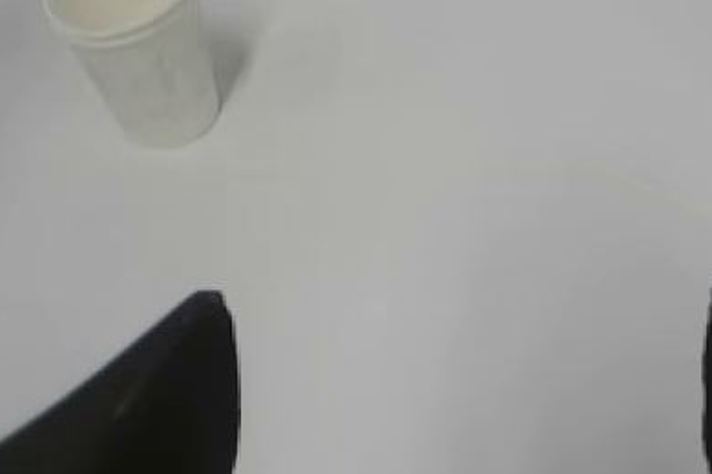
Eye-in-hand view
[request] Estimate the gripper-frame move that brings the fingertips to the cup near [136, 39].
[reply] left by 6.0in; down by 2.1in; forward by 12.4in
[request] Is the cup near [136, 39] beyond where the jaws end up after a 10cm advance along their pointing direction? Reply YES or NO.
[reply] YES
